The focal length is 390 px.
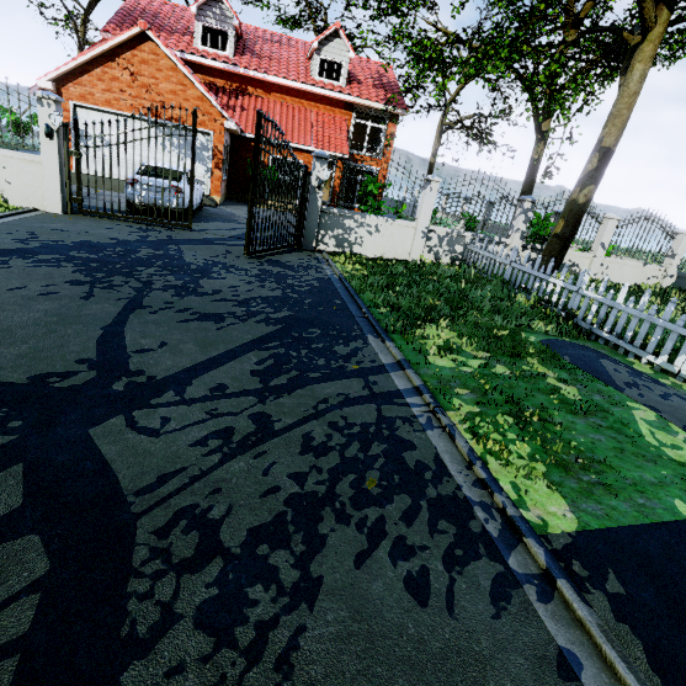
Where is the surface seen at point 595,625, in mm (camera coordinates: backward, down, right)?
(-2157, 1518, 1366)

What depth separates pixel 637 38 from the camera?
10.5m

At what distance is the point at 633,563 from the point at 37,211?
12.5 metres

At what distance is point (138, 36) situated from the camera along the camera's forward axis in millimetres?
14375

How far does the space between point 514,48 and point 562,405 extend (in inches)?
519

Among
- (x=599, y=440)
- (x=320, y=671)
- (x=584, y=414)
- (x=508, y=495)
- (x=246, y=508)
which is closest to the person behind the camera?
(x=320, y=671)

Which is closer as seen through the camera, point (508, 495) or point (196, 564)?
point (196, 564)

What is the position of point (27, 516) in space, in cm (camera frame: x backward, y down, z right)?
(-221, 93, -170)

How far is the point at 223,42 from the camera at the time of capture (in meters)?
24.5

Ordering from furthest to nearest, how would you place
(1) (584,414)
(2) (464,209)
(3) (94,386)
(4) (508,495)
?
(2) (464,209) → (1) (584,414) → (3) (94,386) → (4) (508,495)

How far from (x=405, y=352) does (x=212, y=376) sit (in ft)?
8.51

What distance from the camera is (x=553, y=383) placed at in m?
5.06

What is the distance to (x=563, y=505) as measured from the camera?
303 centimetres

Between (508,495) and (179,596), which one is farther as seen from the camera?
(508,495)

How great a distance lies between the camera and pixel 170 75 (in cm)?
1504

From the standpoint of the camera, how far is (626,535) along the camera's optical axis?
111 inches

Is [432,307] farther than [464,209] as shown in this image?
No

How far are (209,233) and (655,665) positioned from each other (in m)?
11.1

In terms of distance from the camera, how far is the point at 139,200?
10998 millimetres

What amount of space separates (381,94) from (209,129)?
36.9 ft

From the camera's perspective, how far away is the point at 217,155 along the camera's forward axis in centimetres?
1645

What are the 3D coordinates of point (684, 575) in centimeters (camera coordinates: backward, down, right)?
(-255, 150, 220)

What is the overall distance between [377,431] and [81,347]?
9.81 feet
